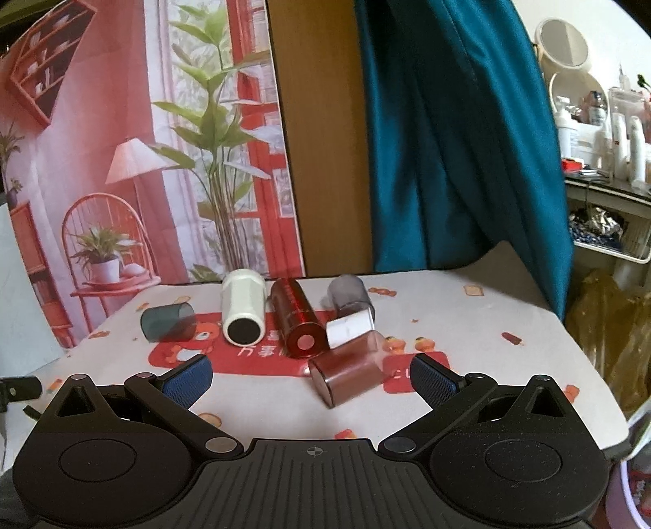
- Identify whichever of the spot at pixel (438, 274) and the spot at pixel (112, 353) lies farther from the camera.
= spot at pixel (438, 274)
- The spot at pixel (119, 287) — depth, in centimetres? No need to be exact. Leave out the unit.
= 95
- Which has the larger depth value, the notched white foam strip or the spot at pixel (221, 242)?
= not found
- What distance separates the spot at pixel (223, 110) from the cloth located at (228, 358), in centimetres? No need to be exact. Leave out the unit.
= 69
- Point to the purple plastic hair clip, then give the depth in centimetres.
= no purple plastic hair clip in view
- Where in the image do you see the red metallic cylinder, and how far from the camera (in centimetres)?
= (295, 322), 44 centimeters
